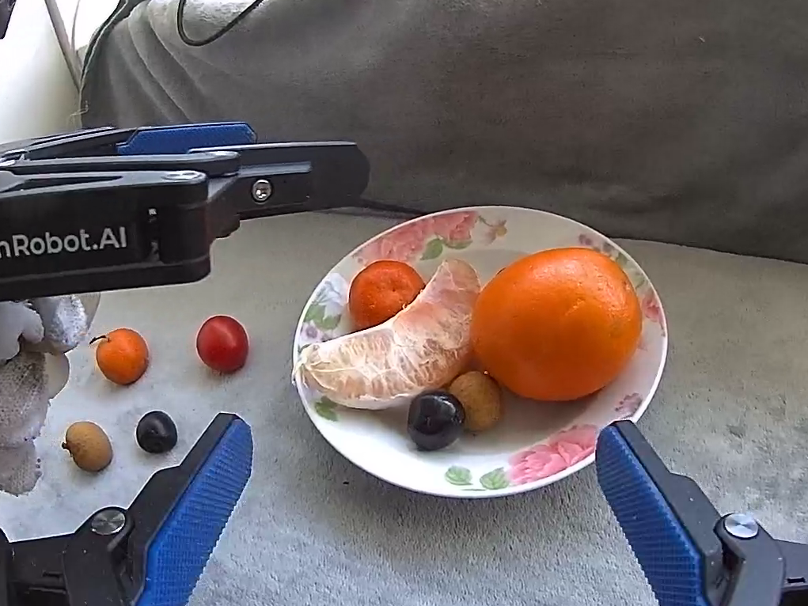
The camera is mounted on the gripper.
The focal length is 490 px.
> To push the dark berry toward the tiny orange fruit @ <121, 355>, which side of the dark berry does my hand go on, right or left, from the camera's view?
right
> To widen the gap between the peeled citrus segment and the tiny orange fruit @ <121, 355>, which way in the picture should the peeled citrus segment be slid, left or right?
right
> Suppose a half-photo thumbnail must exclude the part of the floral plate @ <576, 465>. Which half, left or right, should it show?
left
